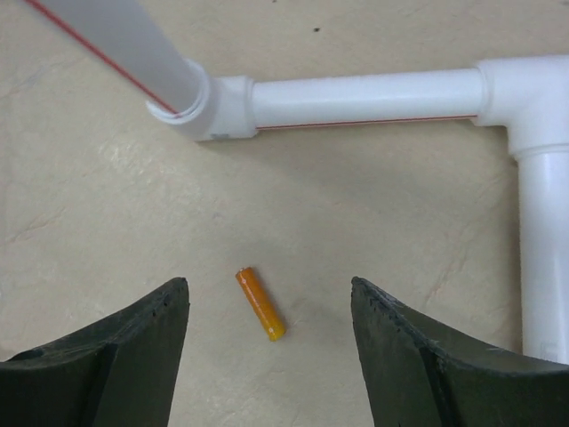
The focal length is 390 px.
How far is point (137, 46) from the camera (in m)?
0.127
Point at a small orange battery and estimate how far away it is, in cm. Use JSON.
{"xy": [247, 279], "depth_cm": 22.3}
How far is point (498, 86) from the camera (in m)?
0.189
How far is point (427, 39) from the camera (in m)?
0.226
